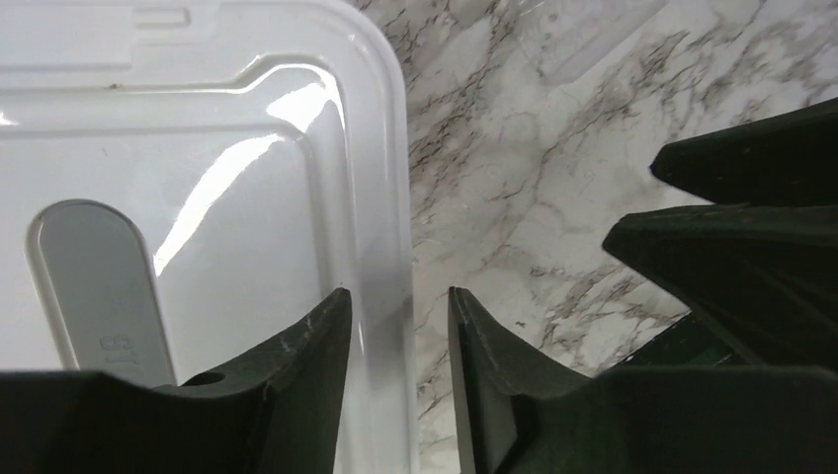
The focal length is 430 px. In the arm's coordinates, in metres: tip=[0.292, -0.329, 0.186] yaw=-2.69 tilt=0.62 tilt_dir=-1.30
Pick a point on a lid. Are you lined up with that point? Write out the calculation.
Lid: at (205, 135)
Where the gripper would land if lowered straight down: (399, 286)
Gap right in the image ≈ -0.062 m
Gap up in the image ≈ 0.055 m
Image right, in the arm's axes = (cos(yaw), sin(yaw)) = (cos(-2.69), sin(-2.69)) = (-0.900, -0.436)
Image up, in the arm's axes = (-sin(yaw), cos(yaw)) = (0.436, -0.900)
Move = gap right × image right + gap up × image up = -0.062 × (-0.900, -0.436) + 0.055 × (0.436, -0.900) = (0.080, -0.022) m
Target = tip + move = (0.292, -0.329) + (0.080, -0.022) = (0.372, -0.351) m
Length of the move = √(0.080² + (-0.022)²) = 0.083 m
Lined up (within 0.02 m)? 0.083 ≥ 0.02, so no
